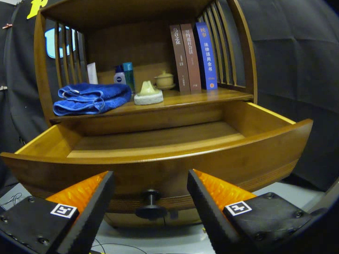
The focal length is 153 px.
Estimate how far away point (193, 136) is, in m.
0.397
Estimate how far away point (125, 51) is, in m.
0.611
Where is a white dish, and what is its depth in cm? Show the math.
Pixel: (149, 94)
Edges: (135, 94), (161, 90)
Apparent span = sqrt((161 - 135)^2 + (94 - 90)^2) = 26 px
Actual span: about 6.5 cm
Distance = focal length * actual span / apparent span = 153 * 6.5 / 26 = 38.2 cm
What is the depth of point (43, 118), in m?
1.015
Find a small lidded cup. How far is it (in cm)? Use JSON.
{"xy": [165, 79], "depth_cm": 54.7}
